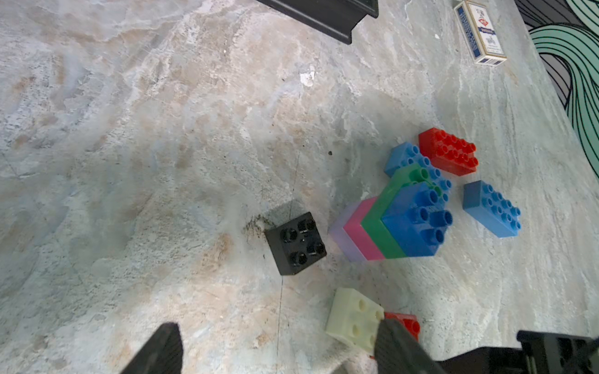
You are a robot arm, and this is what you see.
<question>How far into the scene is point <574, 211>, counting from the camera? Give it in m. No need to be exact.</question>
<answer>0.50</answer>
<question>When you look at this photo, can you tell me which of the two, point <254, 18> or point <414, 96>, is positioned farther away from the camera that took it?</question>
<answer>point <414, 96></answer>
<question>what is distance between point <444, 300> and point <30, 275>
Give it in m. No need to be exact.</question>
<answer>0.31</answer>
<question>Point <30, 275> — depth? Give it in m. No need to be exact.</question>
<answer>0.15</answer>
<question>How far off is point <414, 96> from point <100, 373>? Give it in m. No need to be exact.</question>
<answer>0.36</answer>
